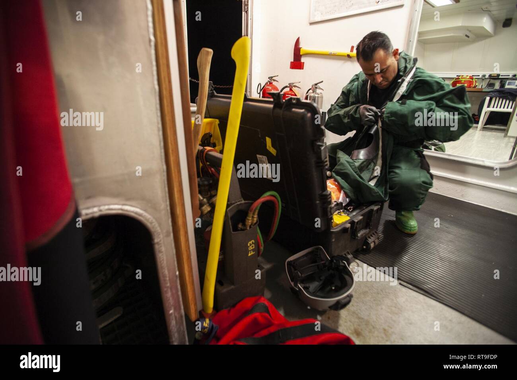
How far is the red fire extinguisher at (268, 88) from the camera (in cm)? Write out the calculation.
Endpoints: (269, 76), (269, 98)
Real size ≈ 24.1 cm
Apparent size = 98 − 76 = 22 px
Focal length ≈ 250 px
Depth = focal length × real size ÷ apparent size = 250 × 24.1 ÷ 22 = 273.9 cm
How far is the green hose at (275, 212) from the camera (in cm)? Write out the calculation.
Endpoints: (263, 193), (273, 236)
Real size ≈ 16.1 cm
Apparent size = √((273 − 263)² + (236 − 193)²) = 44 px
Depth = focal length × real size ÷ apparent size = 250 × 16.1 ÷ 44 = 91.5 cm
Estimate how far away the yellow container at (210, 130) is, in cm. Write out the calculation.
Endpoints: (217, 119), (217, 151)
Real size ≈ 18.4 cm
Apparent size = 151 − 119 = 32 px
Depth = focal length × real size ÷ apparent size = 250 × 18.4 ÷ 32 = 143.8 cm
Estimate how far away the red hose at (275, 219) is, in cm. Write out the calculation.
Endpoints: (273, 191), (269, 239)
Real size ≈ 17.8 cm
Apparent size = √((273 − 269)² + (239 − 191)²) = 48 px
Depth = focal length × real size ÷ apparent size = 250 × 17.8 ÷ 48 = 92.7 cm
